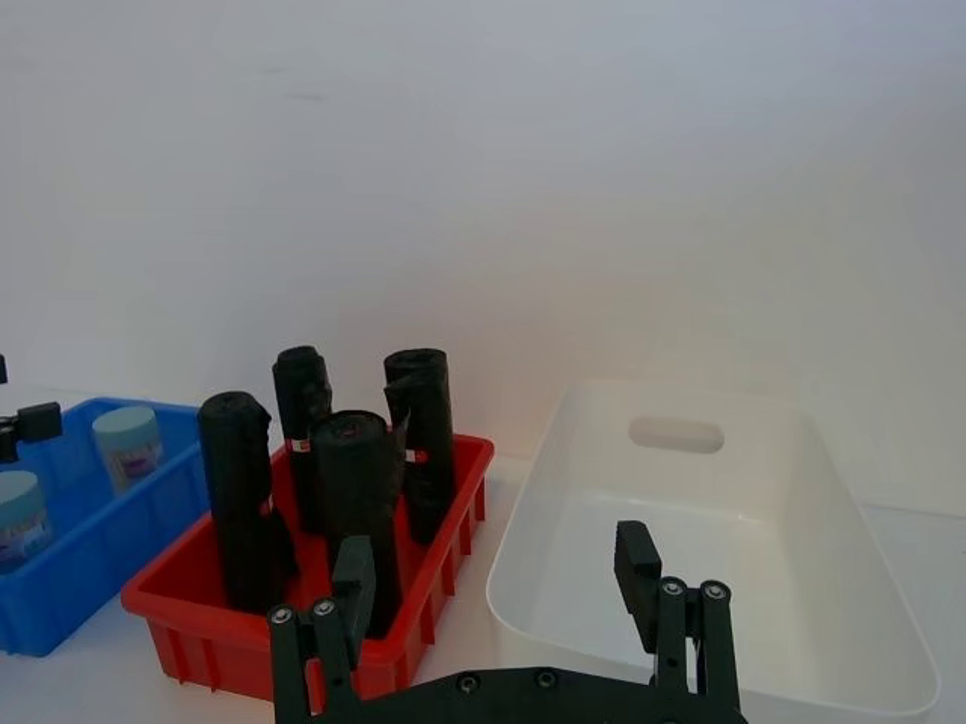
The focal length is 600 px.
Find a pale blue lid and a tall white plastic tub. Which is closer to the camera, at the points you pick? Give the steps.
Pale blue lid: pixel (21, 496), depth ≈ 42.9 cm
Tall white plastic tub: pixel (732, 483), depth ≈ 50.7 cm
Comparison: 42.9 < 50.7
Closer: pale blue lid
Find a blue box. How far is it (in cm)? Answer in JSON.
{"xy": [109, 534], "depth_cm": 42.9}
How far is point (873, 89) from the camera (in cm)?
42.8
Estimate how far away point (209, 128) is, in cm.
58.7
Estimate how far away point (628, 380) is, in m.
0.56
